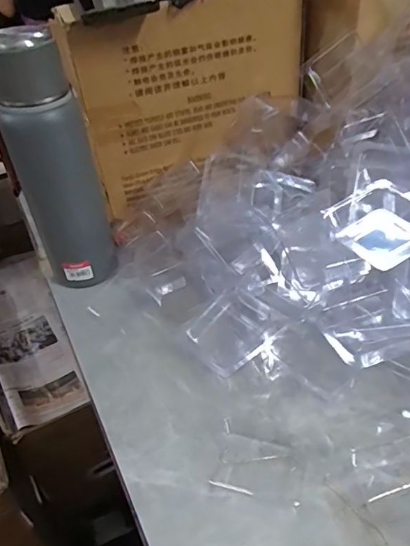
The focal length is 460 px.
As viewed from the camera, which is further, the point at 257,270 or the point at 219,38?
the point at 219,38

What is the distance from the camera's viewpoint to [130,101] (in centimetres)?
55.8

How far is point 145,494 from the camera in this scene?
36.8cm

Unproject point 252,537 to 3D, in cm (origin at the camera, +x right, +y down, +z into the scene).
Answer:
(3.6, 19.9, 33.6)

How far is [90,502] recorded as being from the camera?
1048 millimetres

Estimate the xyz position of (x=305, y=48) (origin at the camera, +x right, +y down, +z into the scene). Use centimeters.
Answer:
(13.0, -28.7, 60.2)

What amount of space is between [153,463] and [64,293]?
270 millimetres

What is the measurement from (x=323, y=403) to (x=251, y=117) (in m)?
0.385

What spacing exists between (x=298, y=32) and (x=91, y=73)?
0.262 m

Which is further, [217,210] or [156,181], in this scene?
[156,181]

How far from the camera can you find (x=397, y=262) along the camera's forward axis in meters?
0.434

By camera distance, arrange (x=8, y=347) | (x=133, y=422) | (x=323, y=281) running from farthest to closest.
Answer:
(x=8, y=347), (x=323, y=281), (x=133, y=422)

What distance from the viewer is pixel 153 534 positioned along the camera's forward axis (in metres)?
0.346

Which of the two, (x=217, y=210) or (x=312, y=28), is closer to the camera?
(x=217, y=210)

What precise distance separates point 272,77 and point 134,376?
1.370 ft

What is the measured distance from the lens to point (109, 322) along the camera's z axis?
20.63 inches

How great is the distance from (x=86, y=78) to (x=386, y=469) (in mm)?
498

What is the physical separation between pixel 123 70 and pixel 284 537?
1.635 ft

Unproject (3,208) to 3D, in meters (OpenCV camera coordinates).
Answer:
(-0.556, -0.176, 1.280)

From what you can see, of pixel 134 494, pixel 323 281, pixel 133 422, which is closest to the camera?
pixel 134 494

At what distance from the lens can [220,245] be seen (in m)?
0.491

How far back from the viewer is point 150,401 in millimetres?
436

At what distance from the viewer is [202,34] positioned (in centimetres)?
54.1
